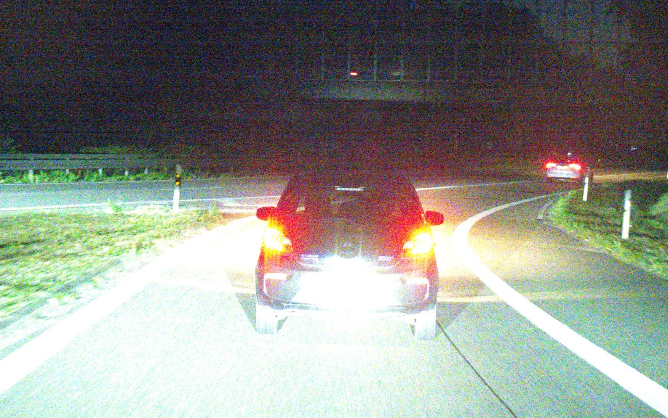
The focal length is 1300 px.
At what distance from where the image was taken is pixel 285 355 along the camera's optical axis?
34.5ft

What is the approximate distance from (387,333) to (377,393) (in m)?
1.38

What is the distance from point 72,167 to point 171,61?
32.6m

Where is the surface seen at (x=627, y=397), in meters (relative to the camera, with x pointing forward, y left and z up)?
(9.16, -2.05, -1.31)

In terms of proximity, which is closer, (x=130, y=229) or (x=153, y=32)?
(x=130, y=229)

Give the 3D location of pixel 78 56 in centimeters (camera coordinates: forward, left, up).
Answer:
(7075, 1388, 822)

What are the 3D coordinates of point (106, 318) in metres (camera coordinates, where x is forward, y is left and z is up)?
(12.49, 2.17, -1.04)

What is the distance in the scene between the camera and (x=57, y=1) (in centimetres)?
7097

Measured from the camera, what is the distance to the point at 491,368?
33.9ft

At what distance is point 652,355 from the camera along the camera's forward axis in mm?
11370

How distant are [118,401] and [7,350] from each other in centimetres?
226

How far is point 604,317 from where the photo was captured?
14239 millimetres

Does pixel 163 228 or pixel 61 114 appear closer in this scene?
pixel 163 228

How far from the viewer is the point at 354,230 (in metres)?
10.4

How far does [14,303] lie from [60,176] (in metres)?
31.0

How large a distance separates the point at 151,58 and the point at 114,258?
198ft

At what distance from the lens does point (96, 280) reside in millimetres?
15230

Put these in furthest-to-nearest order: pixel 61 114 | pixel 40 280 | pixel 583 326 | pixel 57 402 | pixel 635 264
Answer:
pixel 61 114, pixel 635 264, pixel 40 280, pixel 583 326, pixel 57 402

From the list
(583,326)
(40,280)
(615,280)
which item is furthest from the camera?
(615,280)

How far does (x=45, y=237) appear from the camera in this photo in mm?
22150

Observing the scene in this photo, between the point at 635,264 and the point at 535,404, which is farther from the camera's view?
the point at 635,264

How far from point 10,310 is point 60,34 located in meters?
57.8

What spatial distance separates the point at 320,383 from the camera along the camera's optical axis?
9255 mm
